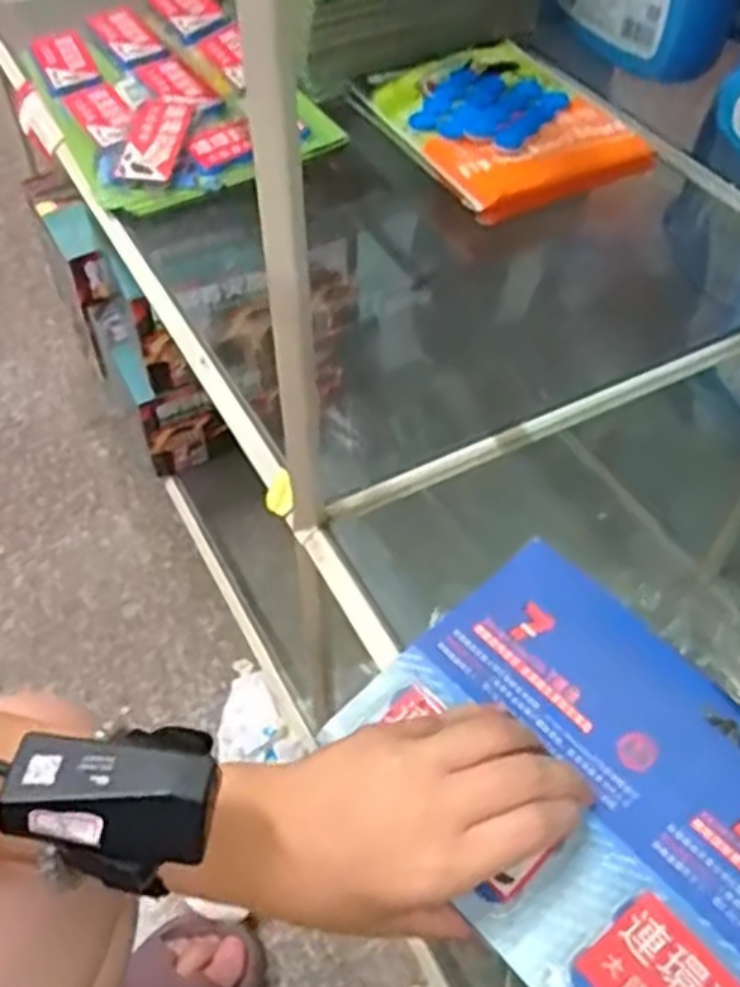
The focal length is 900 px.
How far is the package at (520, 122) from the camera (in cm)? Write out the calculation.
Endpoints: (351, 91), (653, 157)
True span ≈ 22.8 cm
Apparent span = √((653 − 351)² + (157 − 91)²) = 309 px
Distance = focal length × true span / apparent span = 900 × 22.8 / 309 = 66.4 cm
